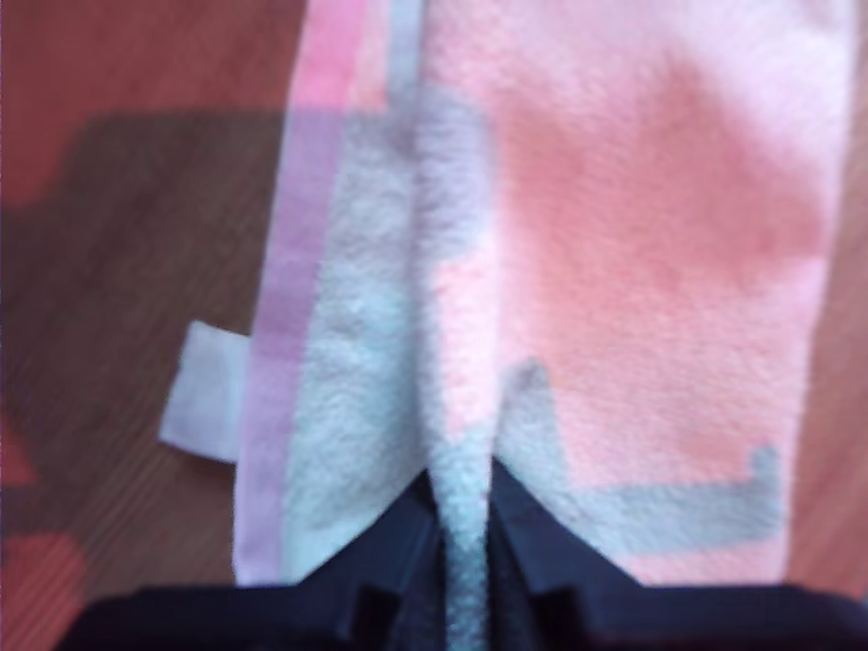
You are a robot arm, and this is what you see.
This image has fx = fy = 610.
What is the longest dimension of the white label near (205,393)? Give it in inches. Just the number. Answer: 1.2
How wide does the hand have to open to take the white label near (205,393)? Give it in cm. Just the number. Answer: 1.6
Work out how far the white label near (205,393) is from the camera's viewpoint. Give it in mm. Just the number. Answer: 149
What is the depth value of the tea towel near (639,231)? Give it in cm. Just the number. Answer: 15.6
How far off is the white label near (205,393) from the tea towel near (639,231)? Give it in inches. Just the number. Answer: 4.5
